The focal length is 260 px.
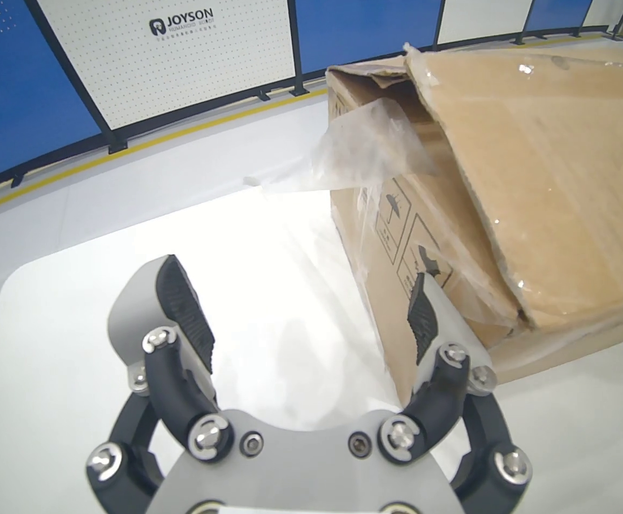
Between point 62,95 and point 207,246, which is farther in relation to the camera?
point 62,95

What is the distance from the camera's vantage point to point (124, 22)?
4.557 ft

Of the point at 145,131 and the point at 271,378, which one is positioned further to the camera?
the point at 145,131

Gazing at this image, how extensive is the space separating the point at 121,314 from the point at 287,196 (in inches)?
11.88

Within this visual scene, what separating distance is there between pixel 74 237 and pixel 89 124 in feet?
2.936

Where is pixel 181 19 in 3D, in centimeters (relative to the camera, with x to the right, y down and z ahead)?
(-80.4, -146.8, 151.5)

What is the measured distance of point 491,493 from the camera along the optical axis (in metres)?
0.061

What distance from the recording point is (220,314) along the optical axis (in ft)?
0.851

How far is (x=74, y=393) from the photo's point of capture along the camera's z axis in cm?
22.0

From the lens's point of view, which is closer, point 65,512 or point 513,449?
point 513,449

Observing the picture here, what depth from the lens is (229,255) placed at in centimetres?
30.5

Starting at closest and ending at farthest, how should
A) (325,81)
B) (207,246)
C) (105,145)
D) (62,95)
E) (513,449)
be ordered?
(513,449)
(207,246)
(62,95)
(105,145)
(325,81)

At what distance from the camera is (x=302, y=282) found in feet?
0.905

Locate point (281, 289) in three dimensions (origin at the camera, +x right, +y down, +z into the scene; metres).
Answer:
(-0.032, 0.034, 0.273)

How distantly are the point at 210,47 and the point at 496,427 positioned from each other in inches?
90.38

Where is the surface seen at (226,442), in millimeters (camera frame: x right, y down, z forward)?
(-20, 43, 57)

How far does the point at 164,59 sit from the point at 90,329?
2.043 metres

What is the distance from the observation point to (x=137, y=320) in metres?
0.082

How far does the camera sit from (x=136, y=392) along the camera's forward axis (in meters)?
0.075

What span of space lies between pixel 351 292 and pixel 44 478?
0.309 meters

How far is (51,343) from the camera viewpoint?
252 millimetres

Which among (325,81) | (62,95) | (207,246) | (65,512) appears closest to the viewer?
(65,512)

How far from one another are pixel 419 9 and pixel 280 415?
3102 mm
